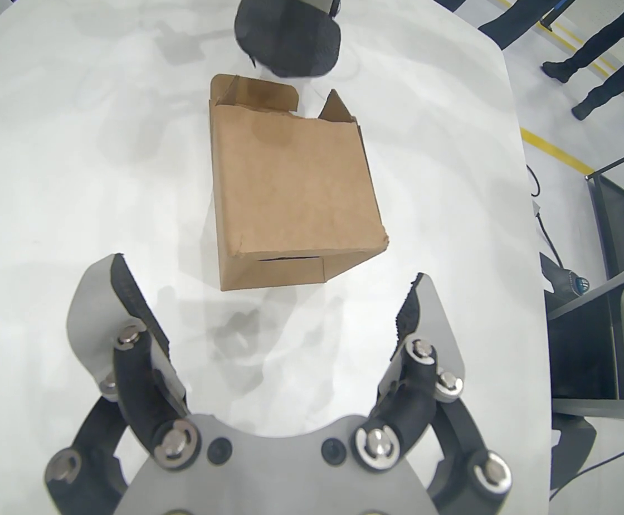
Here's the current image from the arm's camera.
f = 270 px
> Which one is closer to the lens, the point at (22, 345) or the point at (351, 321), in this image?
The point at (22, 345) is nearer the lens.
> how far away is the point at (281, 231) from the point at (478, 458)
Round it.
That's roughly 4 inches.
> Tell me whether the point at (14, 84) is closer to the camera than the point at (195, 19).
yes
